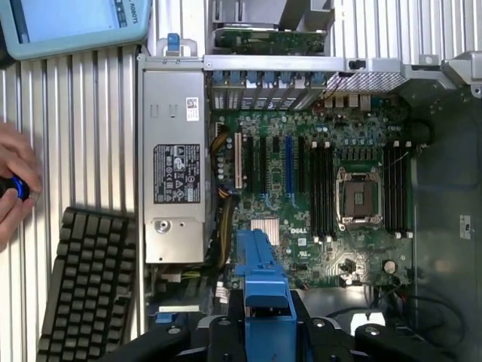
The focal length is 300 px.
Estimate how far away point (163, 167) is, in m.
0.322
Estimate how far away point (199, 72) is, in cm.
32.5
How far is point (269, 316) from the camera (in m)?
0.119
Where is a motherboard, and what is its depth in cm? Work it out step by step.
Position in the image: (318, 176)
Edge pixels: (312, 109), (319, 286)
Apparent size = √((319 - 312)² + (286 - 109)²) = 177 px
True size ≈ 28.9 cm
Distance = focal length × true size / apparent size = 300 × 28.9 / 177 = 49.0 cm
